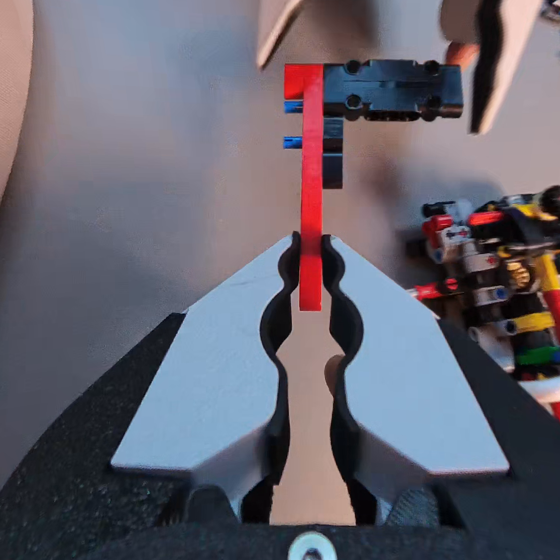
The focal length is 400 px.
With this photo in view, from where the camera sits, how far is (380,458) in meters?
0.067

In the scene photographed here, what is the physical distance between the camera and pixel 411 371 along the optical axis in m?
0.079

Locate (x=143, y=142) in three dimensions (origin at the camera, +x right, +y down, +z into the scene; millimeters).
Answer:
(-64, -66, 201)

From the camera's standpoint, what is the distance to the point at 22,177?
7.45 inches

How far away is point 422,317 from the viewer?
9.2 centimetres

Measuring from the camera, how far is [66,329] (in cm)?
17.8

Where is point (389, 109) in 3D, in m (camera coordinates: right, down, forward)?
(0.045, -0.068, 0.157)

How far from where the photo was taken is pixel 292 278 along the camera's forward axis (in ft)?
0.396

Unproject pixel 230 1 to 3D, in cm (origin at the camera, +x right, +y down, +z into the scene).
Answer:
(-2.5, -15.5, 22.7)

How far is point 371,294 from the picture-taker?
3.98 inches

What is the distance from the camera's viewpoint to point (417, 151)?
0.224 meters

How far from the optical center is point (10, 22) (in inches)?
6.97
